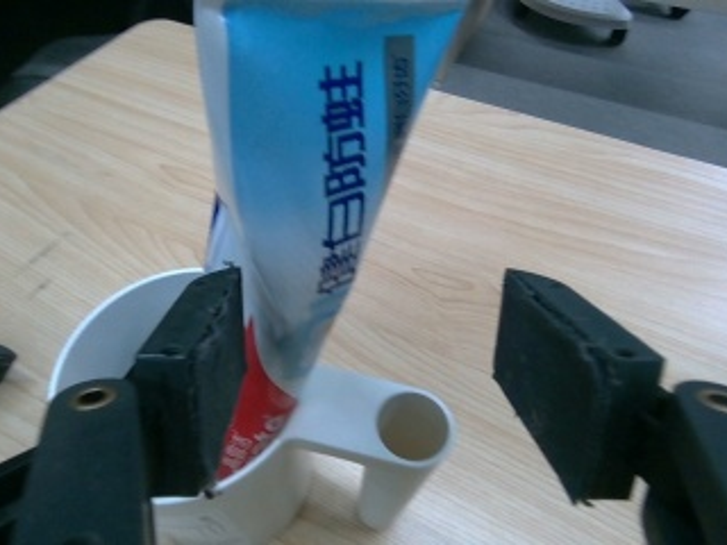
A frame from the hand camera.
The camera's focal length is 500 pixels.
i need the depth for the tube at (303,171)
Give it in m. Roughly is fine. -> 0.09 metres
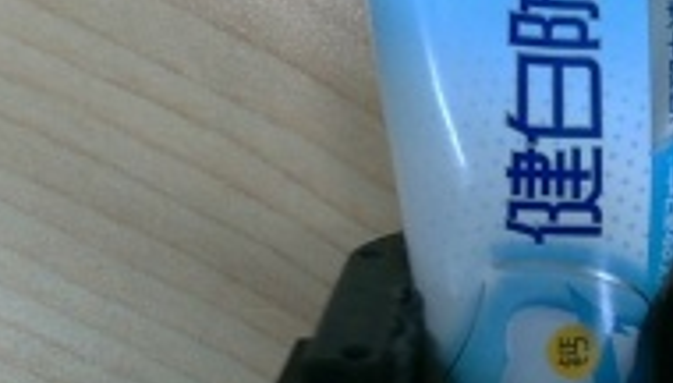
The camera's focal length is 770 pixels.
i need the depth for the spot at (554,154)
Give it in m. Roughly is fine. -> 0.07 metres
